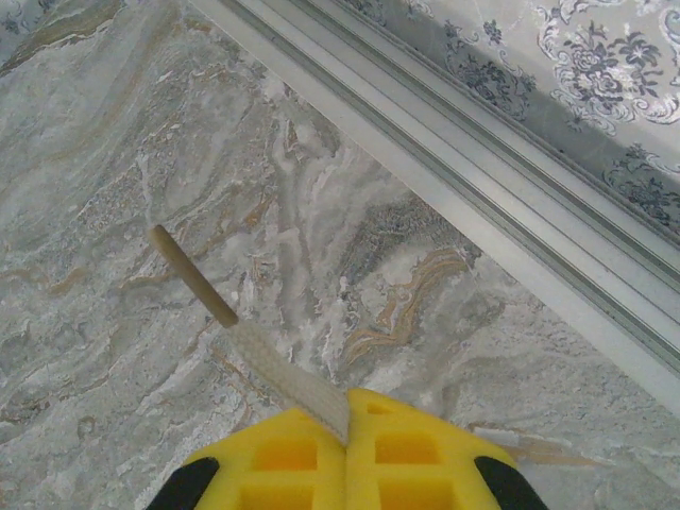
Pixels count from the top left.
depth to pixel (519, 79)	21.8 cm.
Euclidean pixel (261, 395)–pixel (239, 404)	1.4 cm.
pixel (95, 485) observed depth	23.9 cm.
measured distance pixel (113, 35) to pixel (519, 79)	27.5 cm.
